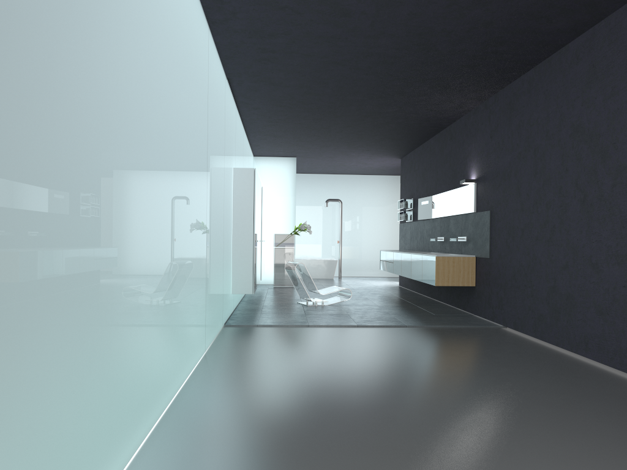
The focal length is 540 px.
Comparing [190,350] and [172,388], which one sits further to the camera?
[190,350]

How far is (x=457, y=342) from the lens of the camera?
723 cm

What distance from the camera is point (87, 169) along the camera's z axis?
2.45 meters

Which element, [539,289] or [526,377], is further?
[539,289]

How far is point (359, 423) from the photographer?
3950 millimetres

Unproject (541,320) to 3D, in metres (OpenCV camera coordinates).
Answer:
(3.07, 1.00, 7.31)

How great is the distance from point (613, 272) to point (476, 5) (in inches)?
124

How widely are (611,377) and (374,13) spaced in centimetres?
451

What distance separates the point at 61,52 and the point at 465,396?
4.00 metres

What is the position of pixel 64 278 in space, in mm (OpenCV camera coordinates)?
(-1013, 130, 2209)

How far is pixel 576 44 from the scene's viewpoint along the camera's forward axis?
6.52m

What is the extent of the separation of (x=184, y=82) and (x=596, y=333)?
5.07m

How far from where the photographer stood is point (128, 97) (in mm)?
3090

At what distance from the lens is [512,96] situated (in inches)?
329

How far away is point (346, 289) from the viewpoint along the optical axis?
11.3 m

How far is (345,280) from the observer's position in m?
18.2

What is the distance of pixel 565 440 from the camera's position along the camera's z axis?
367cm

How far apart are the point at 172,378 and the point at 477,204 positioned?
697cm

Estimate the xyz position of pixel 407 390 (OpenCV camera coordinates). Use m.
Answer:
(0.84, 1.28, 4.87)

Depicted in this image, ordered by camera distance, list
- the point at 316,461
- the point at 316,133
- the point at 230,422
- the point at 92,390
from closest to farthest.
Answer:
1. the point at 92,390
2. the point at 316,461
3. the point at 230,422
4. the point at 316,133

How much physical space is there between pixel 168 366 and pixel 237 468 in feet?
4.50

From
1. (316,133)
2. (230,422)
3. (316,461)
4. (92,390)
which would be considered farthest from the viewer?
(316,133)
